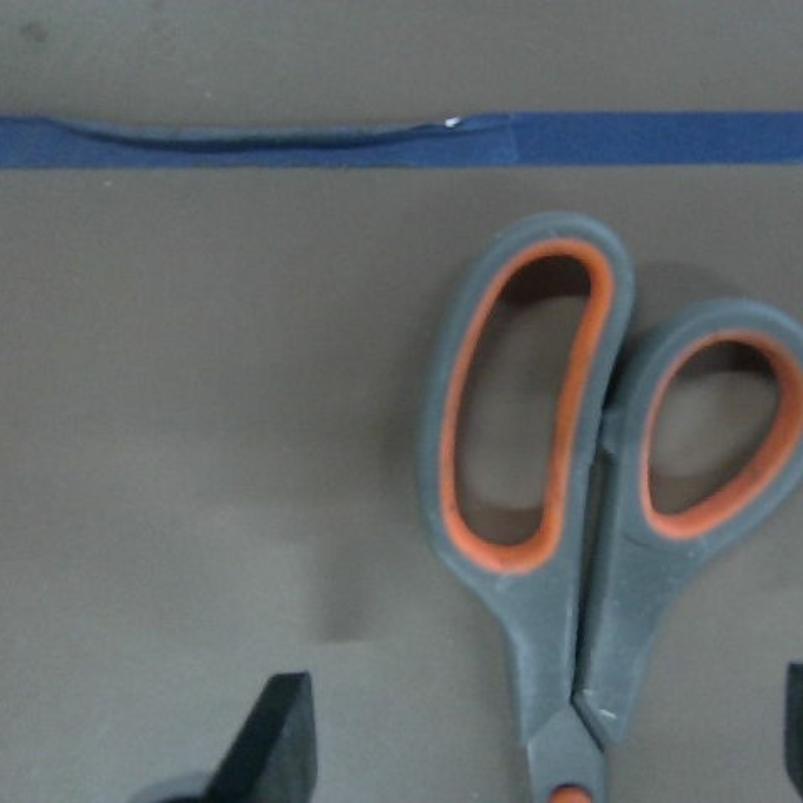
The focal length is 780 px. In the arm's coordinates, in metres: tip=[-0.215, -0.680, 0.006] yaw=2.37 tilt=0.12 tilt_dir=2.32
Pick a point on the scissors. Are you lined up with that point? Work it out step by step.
Scissors: at (584, 636)
Spot straight below the gripper: (544, 683)
Gap right in the image ≈ 0.008 m
Gap up in the image ≈ 0.010 m
Image right, in the arm's axes = (cos(yaw), sin(yaw)) = (cos(2.37), sin(2.37)) = (-0.717, 0.697)
Image up, in the arm's axes = (-sin(yaw), cos(yaw)) = (-0.697, -0.717)
Move = gap right × image right + gap up × image up = 0.008 × (-0.717, 0.697) + 0.010 × (-0.697, -0.717) = (-0.013, -0.002) m
Goal = tip + move = (-0.215, -0.680) + (-0.013, -0.002) = (-0.228, -0.682) m
Length of the move = √((-0.013)² + (-0.002)²) = 0.013 m
Lined up (within 0.02 m)? 0.013 < 0.02, so yes
